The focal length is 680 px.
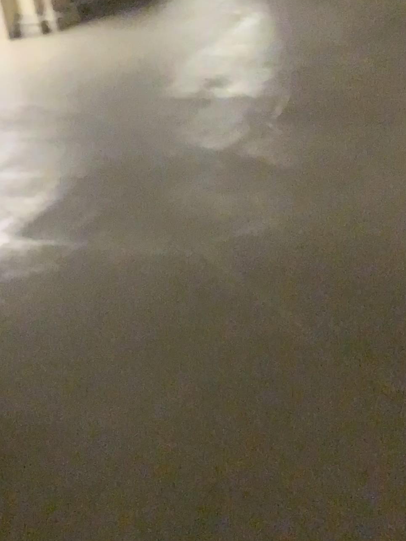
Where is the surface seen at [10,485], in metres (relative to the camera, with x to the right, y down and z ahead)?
(-0.49, 0.55, 1.75)

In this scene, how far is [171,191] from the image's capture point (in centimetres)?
335

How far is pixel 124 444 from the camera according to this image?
1.84 meters

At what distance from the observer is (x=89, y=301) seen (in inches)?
98.5

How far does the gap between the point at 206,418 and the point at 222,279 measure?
743 millimetres

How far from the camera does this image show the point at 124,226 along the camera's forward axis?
120 inches

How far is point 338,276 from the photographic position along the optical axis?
2.46m

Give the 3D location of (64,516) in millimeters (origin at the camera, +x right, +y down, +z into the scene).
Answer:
(-331, 585, 1646)

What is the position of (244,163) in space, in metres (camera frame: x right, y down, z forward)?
(0.22, -0.57, 3.58)

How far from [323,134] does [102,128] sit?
148 cm

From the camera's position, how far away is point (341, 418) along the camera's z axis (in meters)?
1.84

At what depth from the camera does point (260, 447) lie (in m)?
1.78

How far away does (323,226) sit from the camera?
2.83 meters

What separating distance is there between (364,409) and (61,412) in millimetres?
847

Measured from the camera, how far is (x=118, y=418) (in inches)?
75.8
